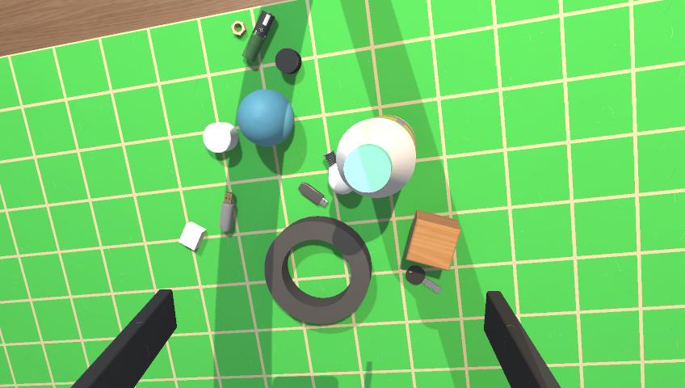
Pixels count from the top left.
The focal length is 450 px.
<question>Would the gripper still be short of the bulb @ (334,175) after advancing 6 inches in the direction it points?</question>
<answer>yes</answer>
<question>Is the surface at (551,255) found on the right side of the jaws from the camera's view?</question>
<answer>yes</answer>
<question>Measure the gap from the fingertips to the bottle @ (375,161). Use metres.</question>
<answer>0.158 metres</answer>
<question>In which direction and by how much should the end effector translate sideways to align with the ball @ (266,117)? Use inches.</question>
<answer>left 3.1 inches</answer>
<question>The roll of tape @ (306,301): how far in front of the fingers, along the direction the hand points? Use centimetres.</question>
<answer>32.3 centimetres</answer>
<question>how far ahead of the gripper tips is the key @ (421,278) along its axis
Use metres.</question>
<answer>0.325 metres</answer>
